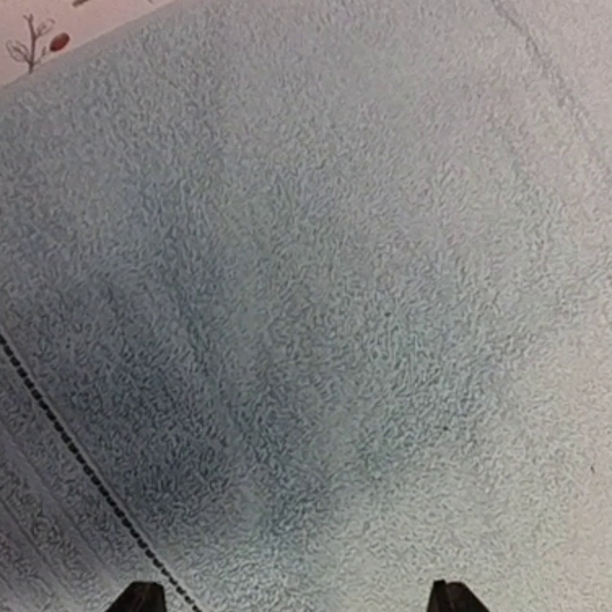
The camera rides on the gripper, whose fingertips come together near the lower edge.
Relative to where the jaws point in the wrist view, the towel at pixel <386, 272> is 3 cm up.
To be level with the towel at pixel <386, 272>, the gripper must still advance 10 cm.
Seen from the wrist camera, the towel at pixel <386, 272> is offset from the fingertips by 3 cm right.
